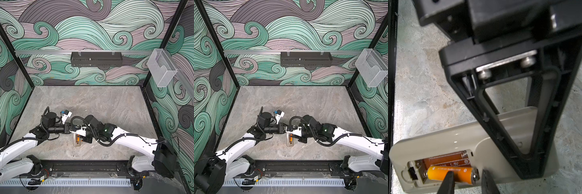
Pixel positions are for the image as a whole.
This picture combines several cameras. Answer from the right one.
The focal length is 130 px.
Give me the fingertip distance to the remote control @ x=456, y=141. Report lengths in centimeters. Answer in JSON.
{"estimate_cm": 2.4}
